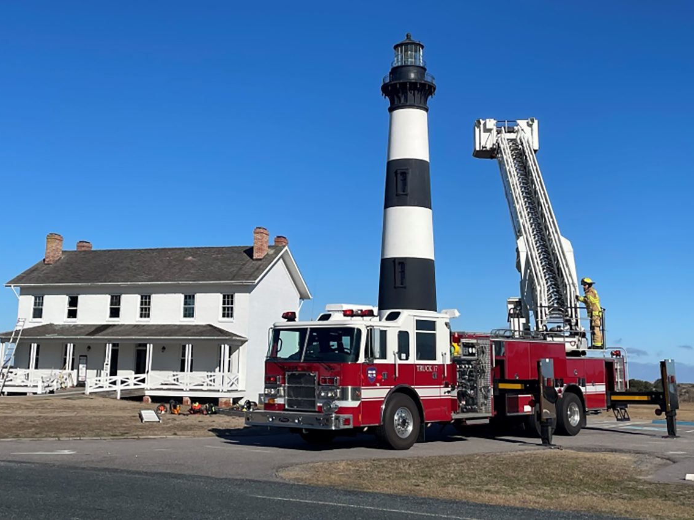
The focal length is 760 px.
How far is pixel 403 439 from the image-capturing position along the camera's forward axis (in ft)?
52.0

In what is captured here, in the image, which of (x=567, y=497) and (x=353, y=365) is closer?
(x=567, y=497)

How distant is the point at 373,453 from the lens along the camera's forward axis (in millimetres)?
15215

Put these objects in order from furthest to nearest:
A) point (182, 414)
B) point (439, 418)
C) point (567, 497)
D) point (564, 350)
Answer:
1. point (182, 414)
2. point (564, 350)
3. point (439, 418)
4. point (567, 497)

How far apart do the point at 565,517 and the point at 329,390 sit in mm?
7431

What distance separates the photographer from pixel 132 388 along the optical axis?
35461 mm

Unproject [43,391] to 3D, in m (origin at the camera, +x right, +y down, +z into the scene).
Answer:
(-13.84, 6.03, 34.87)

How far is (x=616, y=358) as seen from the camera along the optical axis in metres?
21.3

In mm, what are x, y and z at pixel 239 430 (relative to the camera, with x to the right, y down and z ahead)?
(-2944, 4668, 20854)

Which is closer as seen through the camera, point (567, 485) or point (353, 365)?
point (567, 485)

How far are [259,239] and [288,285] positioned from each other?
394 cm

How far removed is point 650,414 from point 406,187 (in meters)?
15.1

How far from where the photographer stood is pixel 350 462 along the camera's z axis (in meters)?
13.4

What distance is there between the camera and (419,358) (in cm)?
1650

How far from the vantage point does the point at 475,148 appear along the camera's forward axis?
2414cm

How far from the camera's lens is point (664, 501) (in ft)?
31.7

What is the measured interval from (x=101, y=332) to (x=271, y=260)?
9082 mm

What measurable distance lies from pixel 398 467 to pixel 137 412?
17.2 meters

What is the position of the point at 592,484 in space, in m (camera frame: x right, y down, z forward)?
(3.63, 3.33, 11.23)

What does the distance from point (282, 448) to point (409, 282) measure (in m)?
11.5

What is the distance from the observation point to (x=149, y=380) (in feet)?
119

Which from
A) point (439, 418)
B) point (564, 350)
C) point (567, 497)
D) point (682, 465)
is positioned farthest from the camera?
point (564, 350)

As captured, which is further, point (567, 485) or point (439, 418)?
point (439, 418)
